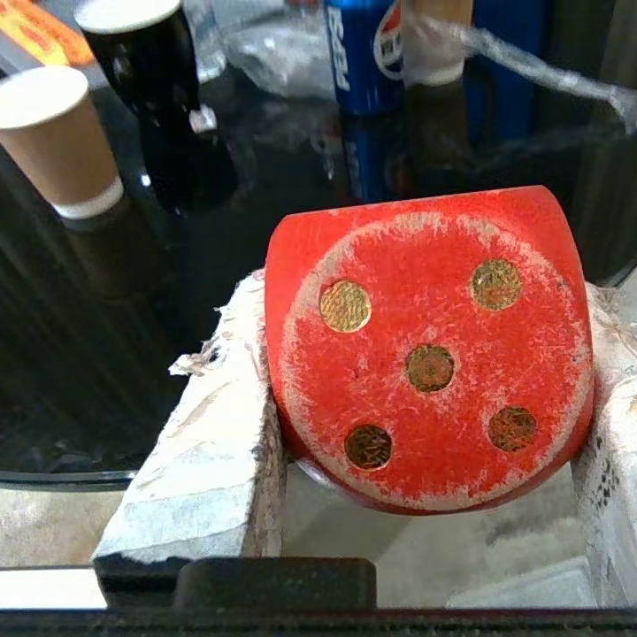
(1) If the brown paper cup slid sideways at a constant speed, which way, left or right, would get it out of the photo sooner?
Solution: Left
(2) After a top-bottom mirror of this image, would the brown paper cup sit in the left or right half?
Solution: Left
